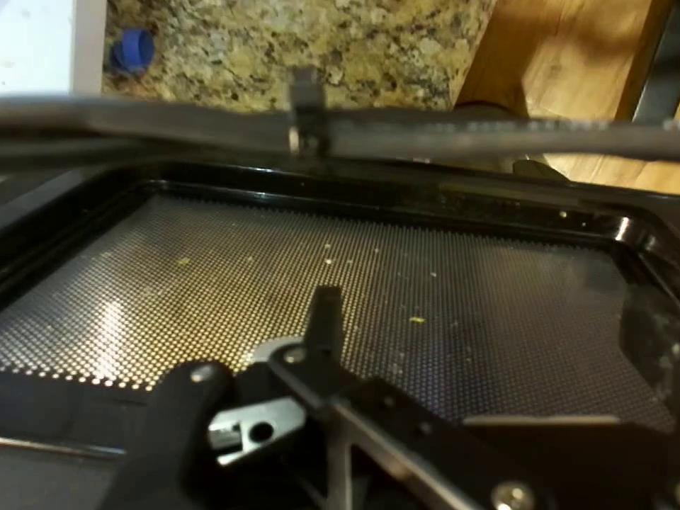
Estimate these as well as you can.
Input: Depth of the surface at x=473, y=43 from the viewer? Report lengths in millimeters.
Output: 318 mm
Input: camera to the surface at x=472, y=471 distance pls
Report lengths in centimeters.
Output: 7 cm
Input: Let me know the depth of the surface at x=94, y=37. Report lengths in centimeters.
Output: 32 cm
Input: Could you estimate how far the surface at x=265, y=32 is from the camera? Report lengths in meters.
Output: 0.34 m
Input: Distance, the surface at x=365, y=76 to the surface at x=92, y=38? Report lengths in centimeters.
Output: 16 cm
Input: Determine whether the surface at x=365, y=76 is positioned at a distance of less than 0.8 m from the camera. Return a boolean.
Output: true
